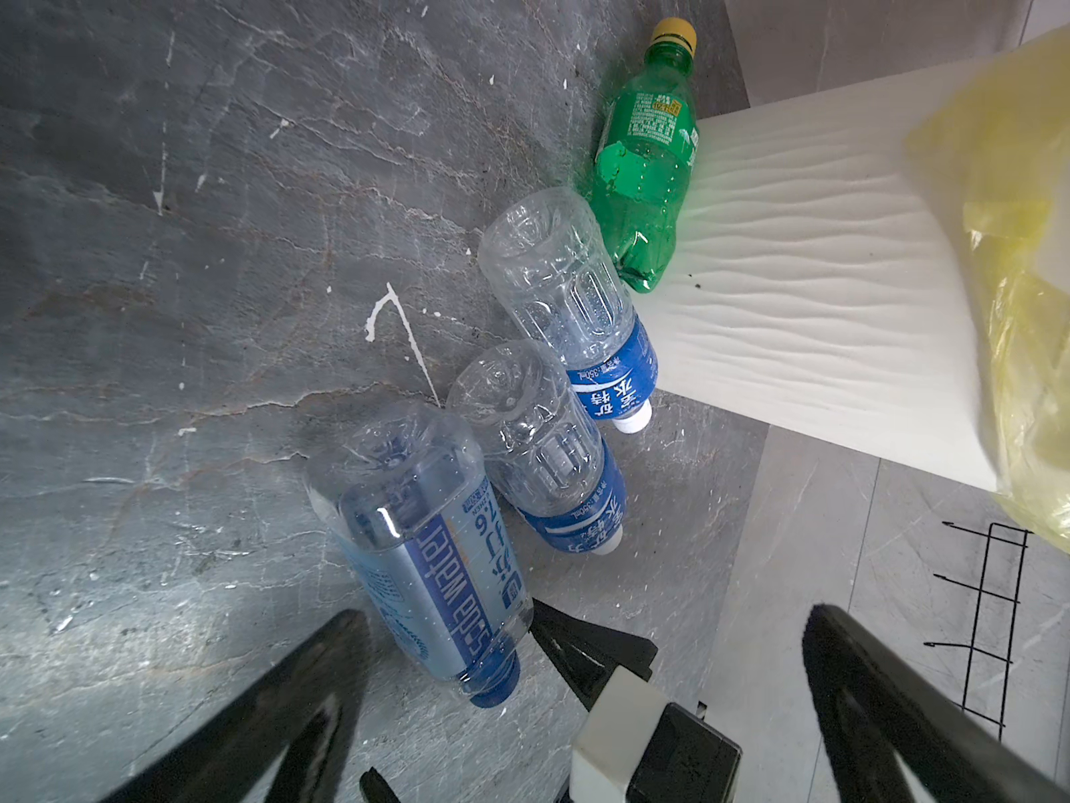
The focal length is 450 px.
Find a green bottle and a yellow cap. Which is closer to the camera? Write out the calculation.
Green bottle: at (646, 154), depth ≈ 25.8 cm
Yellow cap: at (673, 29), depth ≈ 28.5 cm
Compare the depths: 25.8 < 28.5
Closer to the camera: green bottle
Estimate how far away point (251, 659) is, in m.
0.179
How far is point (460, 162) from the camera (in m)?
0.217
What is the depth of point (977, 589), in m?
0.662
